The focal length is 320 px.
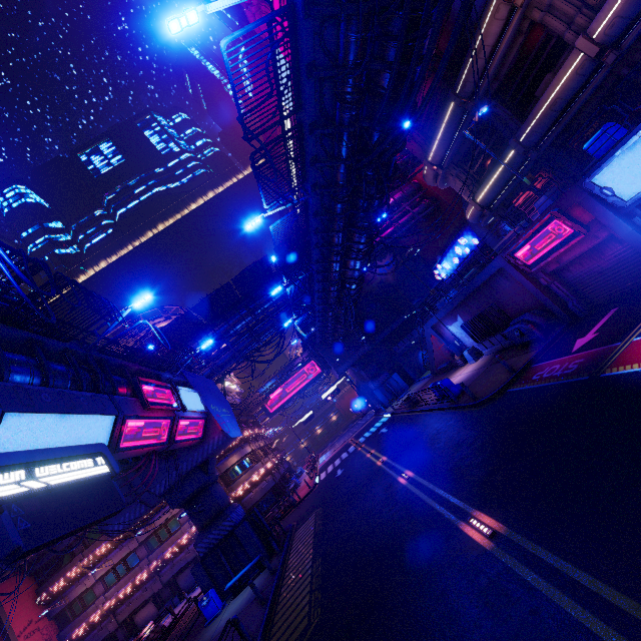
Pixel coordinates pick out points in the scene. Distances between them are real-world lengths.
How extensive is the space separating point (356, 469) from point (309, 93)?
23.9 meters

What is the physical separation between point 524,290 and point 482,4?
579 inches

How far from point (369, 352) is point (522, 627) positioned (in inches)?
1543

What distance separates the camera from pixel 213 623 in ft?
56.2

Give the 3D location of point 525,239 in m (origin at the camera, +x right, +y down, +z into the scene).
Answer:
(9.44, -3.71, 14.77)

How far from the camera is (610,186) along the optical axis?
35.7 feet

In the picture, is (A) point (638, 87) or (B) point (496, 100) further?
(B) point (496, 100)

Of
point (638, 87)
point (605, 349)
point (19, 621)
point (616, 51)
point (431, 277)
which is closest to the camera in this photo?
point (605, 349)

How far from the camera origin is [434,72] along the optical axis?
20.0m

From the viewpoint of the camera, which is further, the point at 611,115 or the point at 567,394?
the point at 611,115

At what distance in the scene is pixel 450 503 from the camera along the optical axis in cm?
998

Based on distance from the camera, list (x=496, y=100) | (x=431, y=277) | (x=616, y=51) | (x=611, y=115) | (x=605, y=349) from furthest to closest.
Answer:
(x=431, y=277) → (x=496, y=100) → (x=611, y=115) → (x=616, y=51) → (x=605, y=349)

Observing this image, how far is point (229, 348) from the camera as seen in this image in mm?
33125

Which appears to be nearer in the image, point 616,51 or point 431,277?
point 616,51

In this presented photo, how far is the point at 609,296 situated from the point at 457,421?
891cm

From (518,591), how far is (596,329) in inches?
459

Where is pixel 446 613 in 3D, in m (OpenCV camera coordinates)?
(2.53, 5.89, 6.45)

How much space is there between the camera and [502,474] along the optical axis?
9.20m

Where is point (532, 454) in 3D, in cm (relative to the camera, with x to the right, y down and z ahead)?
(591, 373, 895)

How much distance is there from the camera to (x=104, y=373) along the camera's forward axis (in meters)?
15.0

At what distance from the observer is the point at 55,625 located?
31531 millimetres

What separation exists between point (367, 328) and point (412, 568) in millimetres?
37975

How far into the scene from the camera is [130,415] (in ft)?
42.4
